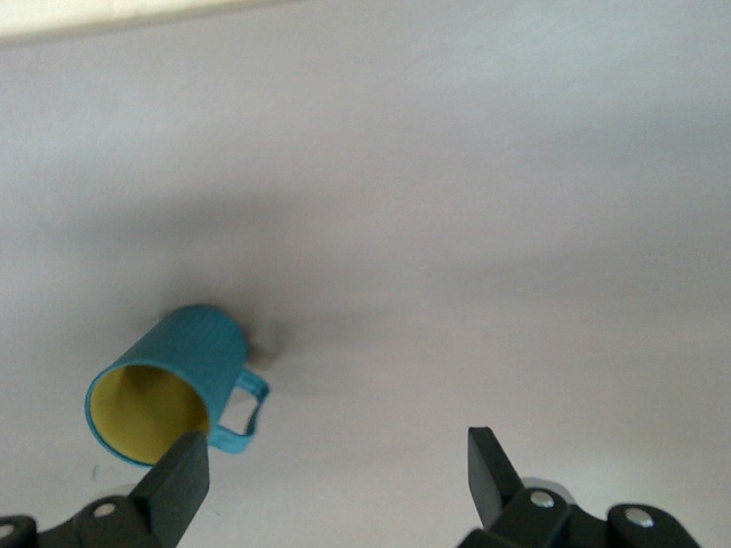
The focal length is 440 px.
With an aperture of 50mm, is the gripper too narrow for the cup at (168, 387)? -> yep
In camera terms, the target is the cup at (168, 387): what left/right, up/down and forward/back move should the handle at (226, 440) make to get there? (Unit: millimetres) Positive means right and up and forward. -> -44, +35, +7
